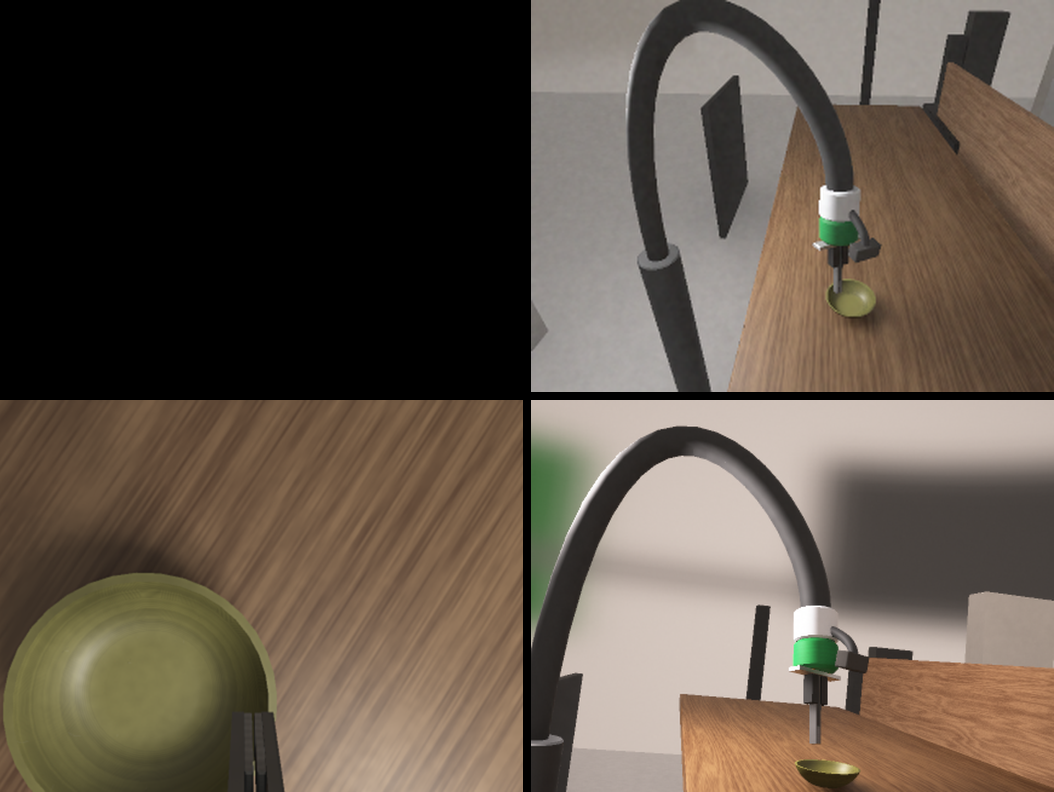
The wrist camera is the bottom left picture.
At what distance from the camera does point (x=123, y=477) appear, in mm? 152
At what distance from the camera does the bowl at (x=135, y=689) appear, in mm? 150
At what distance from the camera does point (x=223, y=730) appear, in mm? 152
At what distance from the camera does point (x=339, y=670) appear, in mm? 168
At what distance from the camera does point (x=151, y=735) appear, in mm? 151
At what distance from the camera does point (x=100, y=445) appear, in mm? 150
